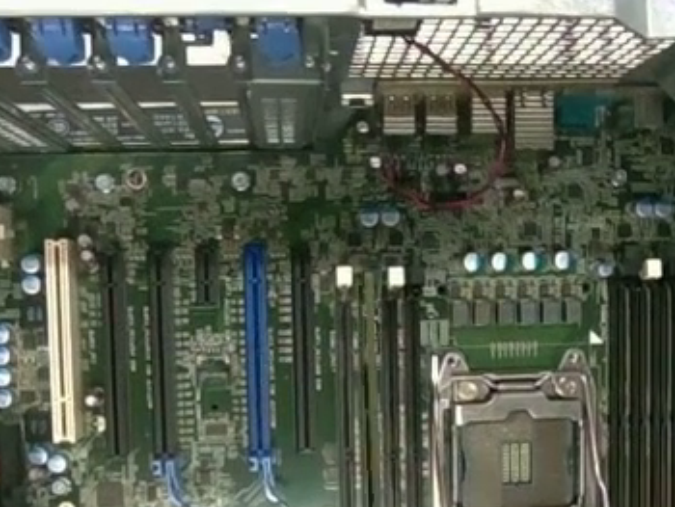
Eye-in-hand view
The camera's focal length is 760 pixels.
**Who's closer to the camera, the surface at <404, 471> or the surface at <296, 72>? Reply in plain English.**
Between the surface at <404, 471> and the surface at <296, 72>, the lens is nearest to the surface at <296, 72>.

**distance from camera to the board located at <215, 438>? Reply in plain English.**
The image puts the board located at <215, 438> at a depth of 333 millimetres.

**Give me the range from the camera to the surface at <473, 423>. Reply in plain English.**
The camera sees the surface at <473, 423> at a depth of 338 millimetres.

